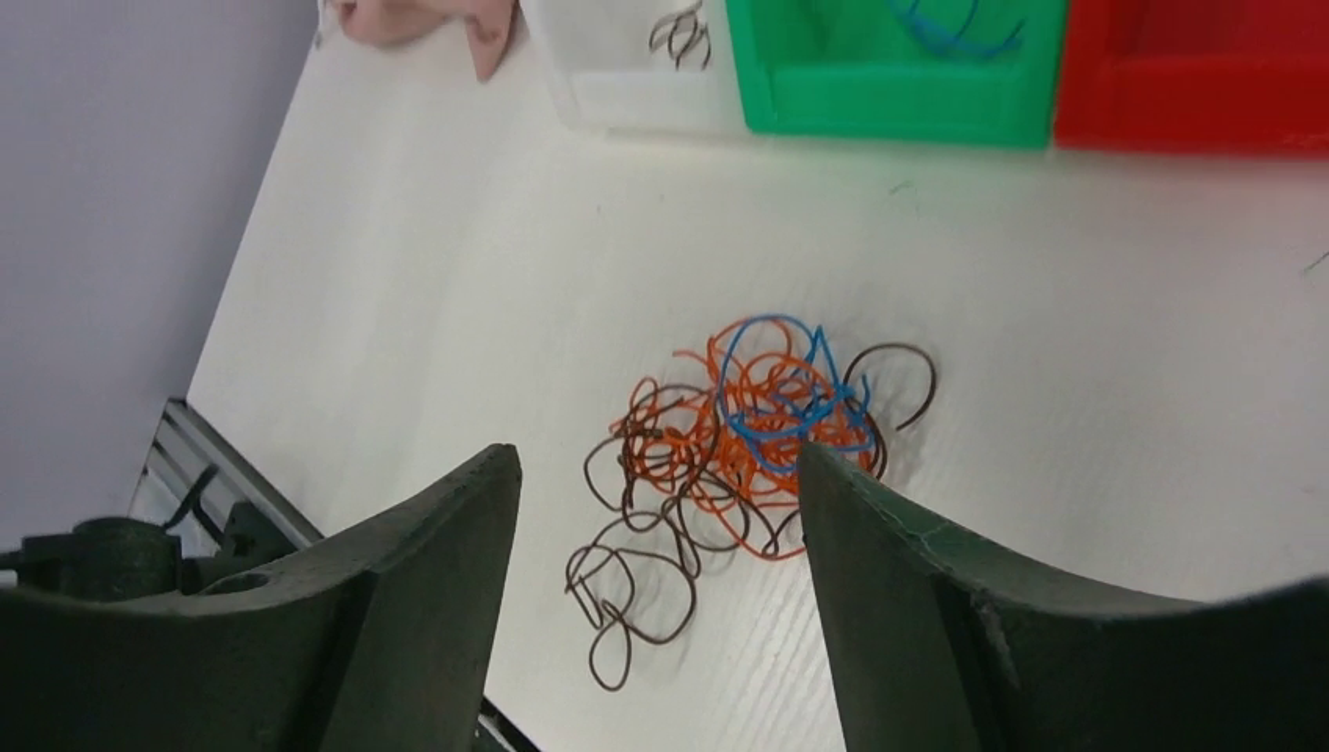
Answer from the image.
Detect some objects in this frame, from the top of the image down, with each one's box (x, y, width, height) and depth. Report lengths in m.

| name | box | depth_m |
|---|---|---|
| white bin | [522, 0, 226, 135] | 0.336 |
| red bin | [1053, 0, 276, 155] | 0.196 |
| green bin | [727, 0, 340, 147] | 0.263 |
| blue rubber band | [885, 0, 140, 60] | 0.286 |
| blue rubber band | [715, 313, 161, 162] | 0.278 |

